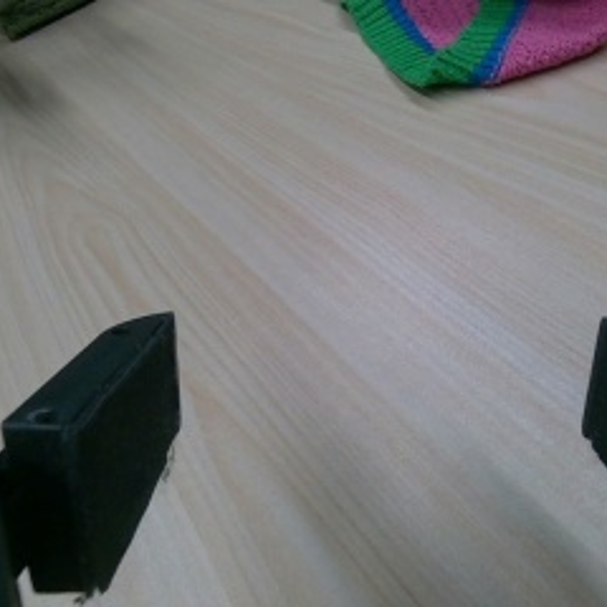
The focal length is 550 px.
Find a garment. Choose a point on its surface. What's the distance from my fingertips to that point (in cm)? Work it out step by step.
Where the fingertips would meet: pixel (371, 335), depth ~ 11.2 cm
Garment: pixel (489, 31), depth ~ 23.4 cm
Ahead = object depth - fingertip depth = 23.4 - 11.2 = 12.2 cm
Right of the fingertips ~ 6.0 cm
Down from the fingertips ~ -12.3 cm
Straight-line distance = sqrt(ahead**2 + right**2 + down**2) = sqrt(12.2**2 + 6.0**2 + (-12.3)**2) = 18.3 cm
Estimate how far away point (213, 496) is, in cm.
14.3
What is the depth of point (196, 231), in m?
0.213
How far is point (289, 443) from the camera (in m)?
0.147
